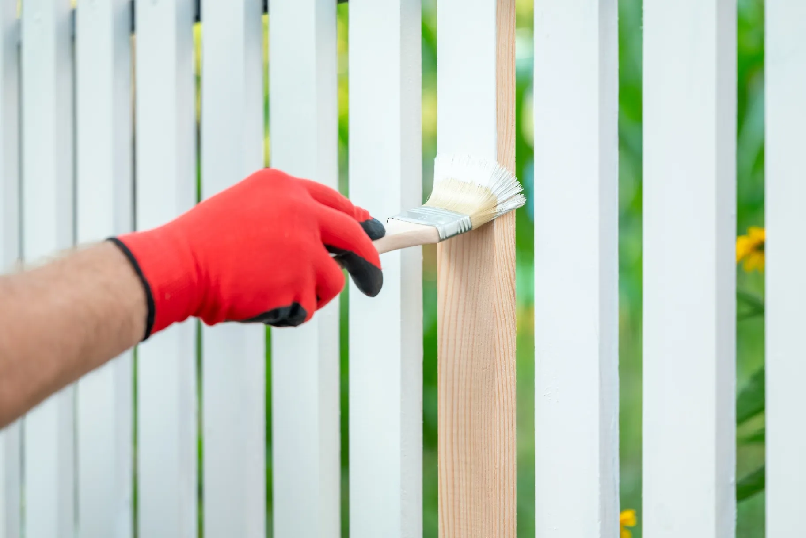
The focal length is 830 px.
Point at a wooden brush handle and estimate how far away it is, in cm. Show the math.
Pixel: (405, 236)
Endpoints: (372, 242), (438, 232)
Span in the image = √((438 − 372)² + (242 − 232)²) = 67 px
Real span ≈ 4.3 cm
Distance from the camera = focal length × real span ÷ span in the image = 830 × 4.3 ÷ 67 = 53.3 cm
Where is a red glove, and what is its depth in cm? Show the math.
Pixel: (256, 253)
Endpoints: (137, 273), (384, 232)
Span in the image = √((384 − 137)² + (273 − 232)²) = 250 px
Real span ≈ 14.8 cm
Distance from the camera = focal length × real span ÷ span in the image = 830 × 14.8 ÷ 250 = 49.1 cm
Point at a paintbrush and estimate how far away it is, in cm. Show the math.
Pixel: (455, 202)
Endpoints: (375, 246), (510, 172)
Span in the image = √((510 − 375)² + (246 − 172)²) = 154 px
Real span ≈ 10.6 cm
Distance from the camera = focal length × real span ÷ span in the image = 830 × 10.6 ÷ 154 = 57.1 cm
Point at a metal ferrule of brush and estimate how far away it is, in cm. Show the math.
Pixel: (438, 220)
Endpoints: (392, 217), (471, 227)
Span in the image = √((471 − 392)² + (227 − 217)²) = 80 px
Real span ≈ 5.4 cm
Distance from the camera = focal length × real span ÷ span in the image = 830 × 5.4 ÷ 80 = 56.0 cm
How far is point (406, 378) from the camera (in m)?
0.632
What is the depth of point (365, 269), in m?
0.522
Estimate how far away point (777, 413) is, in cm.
49.3
